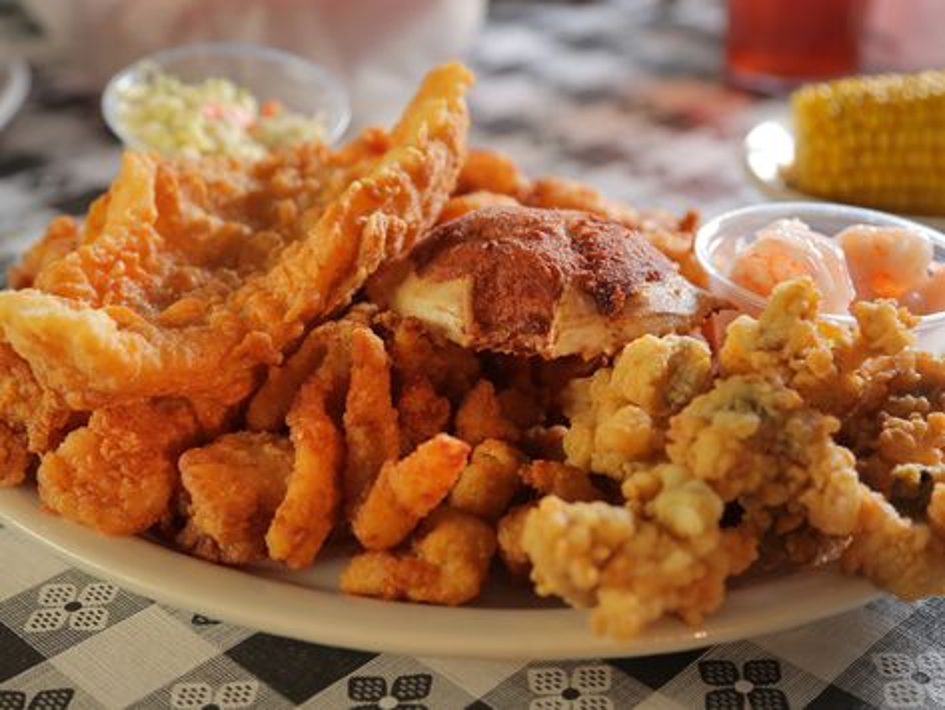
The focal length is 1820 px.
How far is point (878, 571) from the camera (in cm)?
47.2
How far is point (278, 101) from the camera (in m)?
0.805
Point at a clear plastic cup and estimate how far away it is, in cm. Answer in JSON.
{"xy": [242, 73], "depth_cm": 80.7}
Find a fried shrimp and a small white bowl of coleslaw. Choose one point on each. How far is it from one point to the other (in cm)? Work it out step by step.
Fried shrimp: at (310, 473), depth ≈ 48.8 cm
Small white bowl of coleslaw: at (224, 101), depth ≈ 76.5 cm
Gap across the image ≈ 15.1 cm
Depth gap = 76.5 − 48.8 = 27.7 cm
Straight-line distance = √(gap across the image² + depth gap²) = √(15.1² + 27.7²) = 31.5 cm
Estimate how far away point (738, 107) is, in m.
0.864
